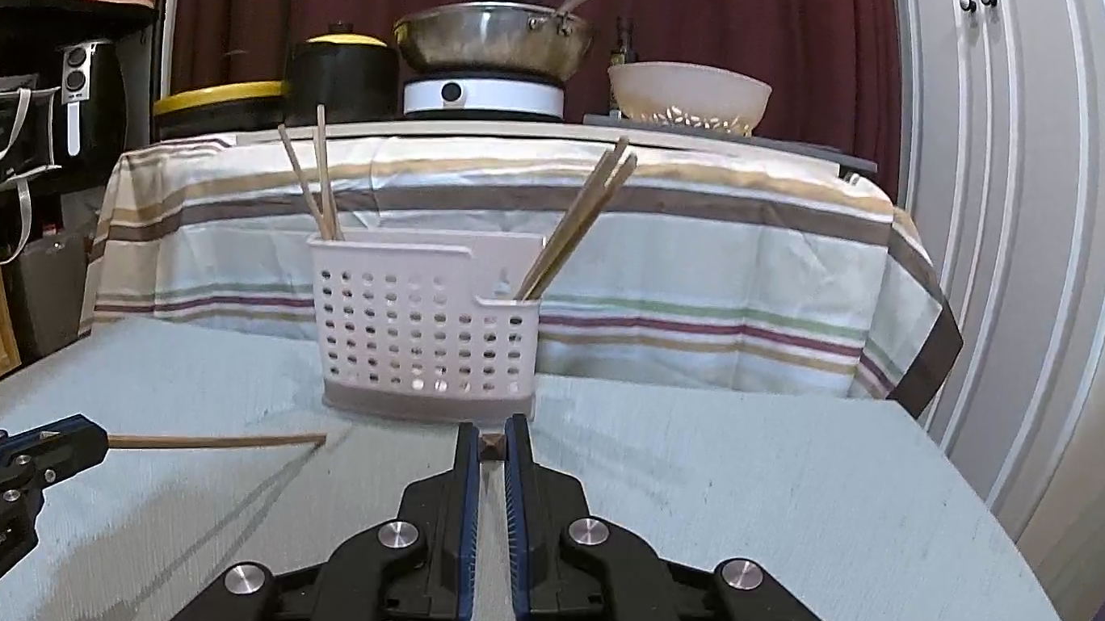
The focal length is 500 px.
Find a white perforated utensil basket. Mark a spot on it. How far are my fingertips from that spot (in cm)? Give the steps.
Where the fingertips would meet: at (493, 451), depth ~ 12.9 cm
White perforated utensil basket: at (419, 337), depth ~ 38.2 cm
Ahead = object depth - fingertip depth = 38.2 - 12.9 = 25.3 cm
Right of the fingertips ~ -5.5 cm
Down from the fingertips ~ -1.9 cm
Straight-line distance = sqrt(ahead**2 + right**2 + down**2) = sqrt(25.3**2 + (-5.5)**2 + (-1.9)**2) = 26.0 cm
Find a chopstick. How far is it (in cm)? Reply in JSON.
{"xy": [594, 184], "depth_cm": 29.2}
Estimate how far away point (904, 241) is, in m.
0.42
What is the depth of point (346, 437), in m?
0.37
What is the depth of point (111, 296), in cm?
70.5
